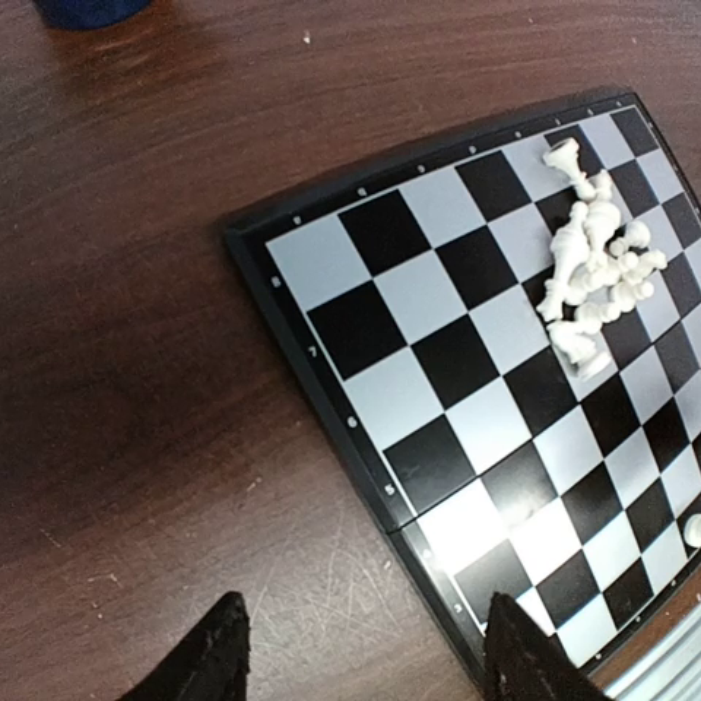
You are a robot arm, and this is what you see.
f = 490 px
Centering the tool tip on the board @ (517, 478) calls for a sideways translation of 0.066 m to the right.
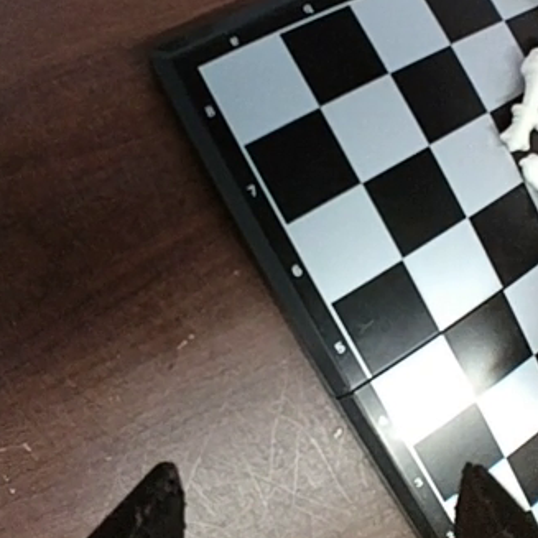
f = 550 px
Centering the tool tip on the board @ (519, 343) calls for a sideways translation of 0.080 m to the right.
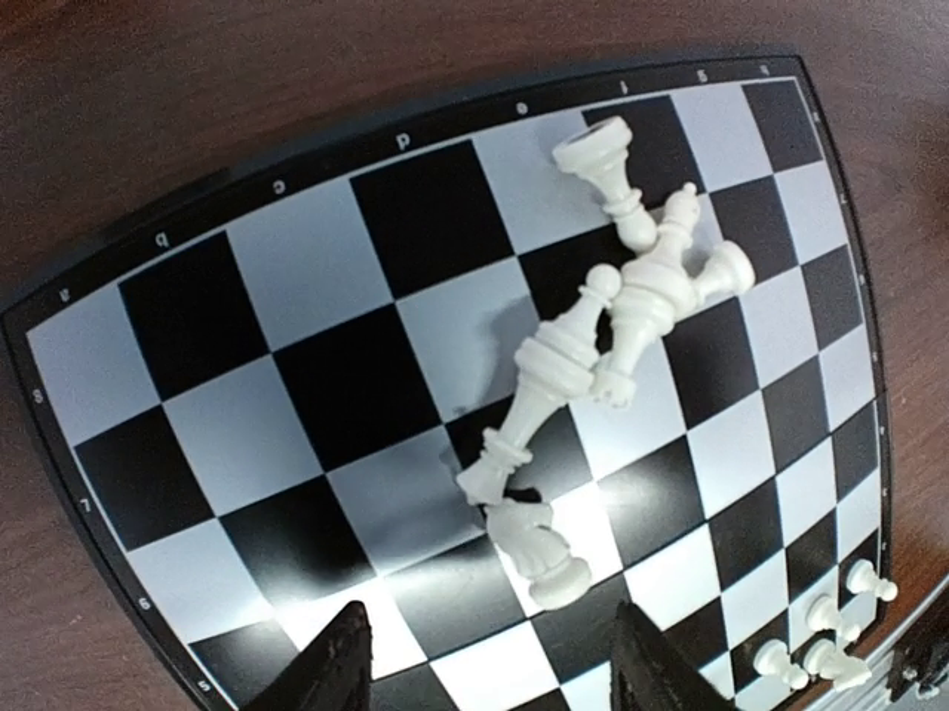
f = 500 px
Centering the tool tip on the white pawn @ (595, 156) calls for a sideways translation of 0.023 m to the right.
